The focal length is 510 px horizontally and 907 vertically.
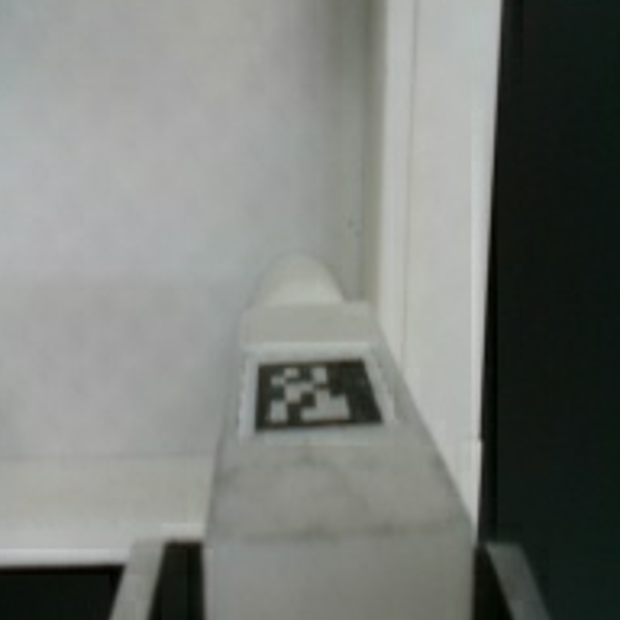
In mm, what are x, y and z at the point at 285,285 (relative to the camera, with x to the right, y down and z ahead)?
(-7, -4, 140)

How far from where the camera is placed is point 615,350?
0.167 meters

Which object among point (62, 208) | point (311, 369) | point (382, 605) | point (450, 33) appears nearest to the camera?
point (382, 605)

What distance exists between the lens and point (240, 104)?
0.148 metres

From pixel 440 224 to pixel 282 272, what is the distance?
45 mm

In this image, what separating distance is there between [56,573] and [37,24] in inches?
3.71

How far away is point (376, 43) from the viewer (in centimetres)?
13.6

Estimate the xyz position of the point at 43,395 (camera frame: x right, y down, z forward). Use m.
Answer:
(-0.081, 0.015, 0.153)

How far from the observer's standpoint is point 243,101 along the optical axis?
14.8 centimetres

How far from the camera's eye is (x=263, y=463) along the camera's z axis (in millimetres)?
69

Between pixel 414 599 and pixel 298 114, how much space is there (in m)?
0.104

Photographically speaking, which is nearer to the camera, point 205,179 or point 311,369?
point 311,369

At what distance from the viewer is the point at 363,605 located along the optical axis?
0.061 metres

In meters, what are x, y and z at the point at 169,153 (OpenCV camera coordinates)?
(-0.041, -0.026, 0.148)

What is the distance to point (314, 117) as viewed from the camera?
0.150 meters

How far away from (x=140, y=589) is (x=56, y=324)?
88 mm

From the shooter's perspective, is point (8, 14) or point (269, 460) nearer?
point (269, 460)

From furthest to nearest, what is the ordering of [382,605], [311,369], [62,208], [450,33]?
[62,208], [450,33], [311,369], [382,605]

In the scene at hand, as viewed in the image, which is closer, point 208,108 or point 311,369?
point 311,369

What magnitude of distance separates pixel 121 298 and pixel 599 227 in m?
0.147

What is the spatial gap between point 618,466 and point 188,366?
0.142m

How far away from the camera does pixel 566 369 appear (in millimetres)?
167

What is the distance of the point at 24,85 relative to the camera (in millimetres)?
142
